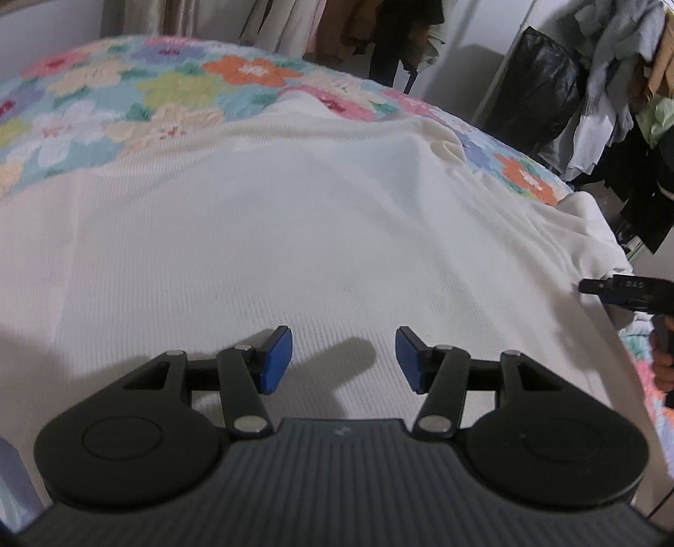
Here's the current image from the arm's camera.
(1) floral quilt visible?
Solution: yes
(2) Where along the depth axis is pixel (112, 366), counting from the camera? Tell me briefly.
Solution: 0.120 m.
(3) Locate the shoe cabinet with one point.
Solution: The camera can't see the shoe cabinet from here.
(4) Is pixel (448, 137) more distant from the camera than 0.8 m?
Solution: no
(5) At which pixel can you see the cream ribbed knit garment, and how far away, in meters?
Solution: (295, 236), 0.214 m
